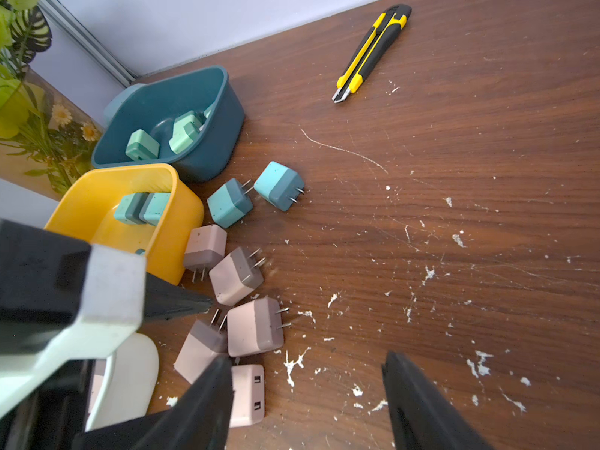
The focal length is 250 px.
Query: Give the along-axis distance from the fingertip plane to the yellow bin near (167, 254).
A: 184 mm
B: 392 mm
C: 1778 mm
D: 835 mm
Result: A
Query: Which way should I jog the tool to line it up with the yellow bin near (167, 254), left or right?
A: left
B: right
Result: A
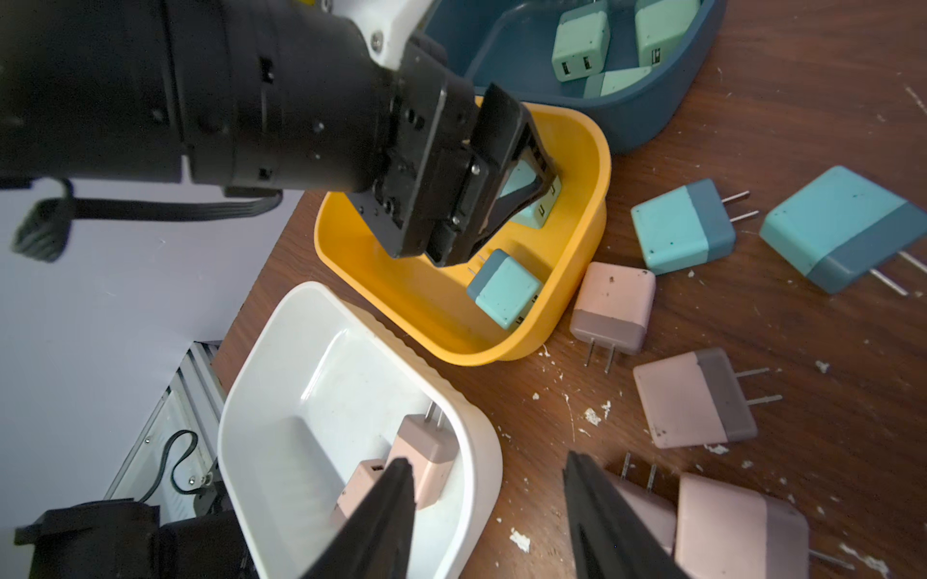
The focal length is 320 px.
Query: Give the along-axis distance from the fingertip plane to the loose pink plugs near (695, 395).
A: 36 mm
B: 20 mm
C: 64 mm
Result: C
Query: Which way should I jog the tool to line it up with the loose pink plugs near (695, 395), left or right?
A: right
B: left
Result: A
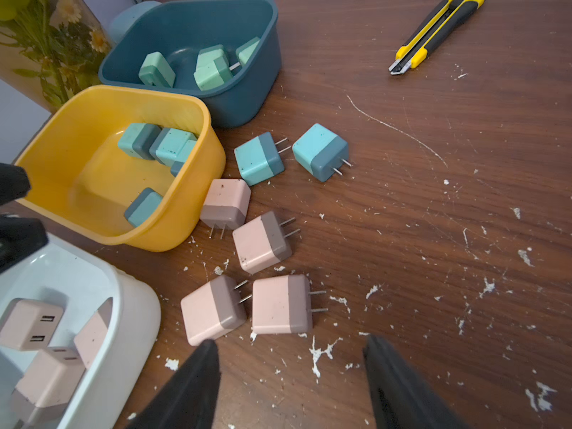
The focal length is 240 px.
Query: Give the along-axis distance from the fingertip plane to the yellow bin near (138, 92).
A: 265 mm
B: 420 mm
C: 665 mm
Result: A
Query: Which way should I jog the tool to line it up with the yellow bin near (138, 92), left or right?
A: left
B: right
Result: A
